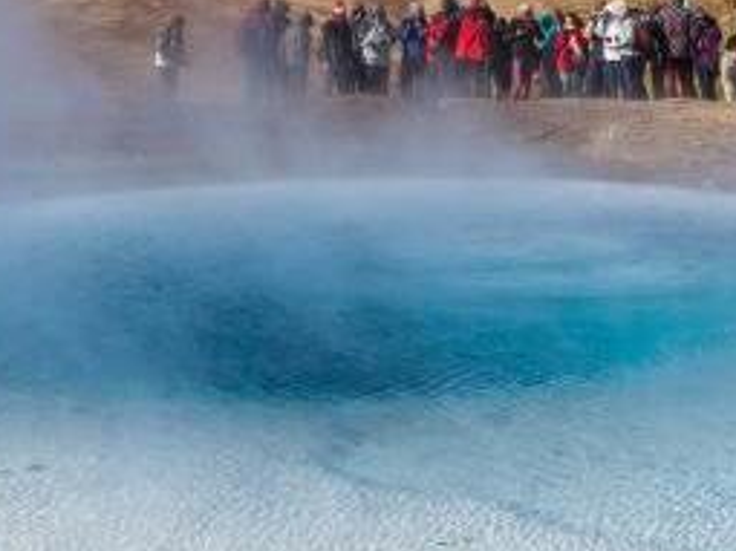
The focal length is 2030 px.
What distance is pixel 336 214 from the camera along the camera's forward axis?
14.5 m

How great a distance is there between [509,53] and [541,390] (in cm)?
935

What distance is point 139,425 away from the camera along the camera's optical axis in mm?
8911

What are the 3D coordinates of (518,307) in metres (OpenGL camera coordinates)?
(0.86, -0.18, -11.52)

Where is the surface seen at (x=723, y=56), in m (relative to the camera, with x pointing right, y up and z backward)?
(3.39, 2.09, -19.27)

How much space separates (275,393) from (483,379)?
40.6 inches

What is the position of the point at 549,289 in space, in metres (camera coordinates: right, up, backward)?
(1.08, -0.09, -12.02)

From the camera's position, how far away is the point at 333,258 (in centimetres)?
1298

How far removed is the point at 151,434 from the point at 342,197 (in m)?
6.59

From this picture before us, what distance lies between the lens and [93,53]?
21.3 metres

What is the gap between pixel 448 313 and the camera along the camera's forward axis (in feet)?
37.3

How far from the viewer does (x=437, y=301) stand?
11.7 m

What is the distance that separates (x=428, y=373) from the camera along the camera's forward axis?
9960 mm

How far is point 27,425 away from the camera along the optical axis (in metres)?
8.90

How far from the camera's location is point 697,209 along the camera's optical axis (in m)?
14.7
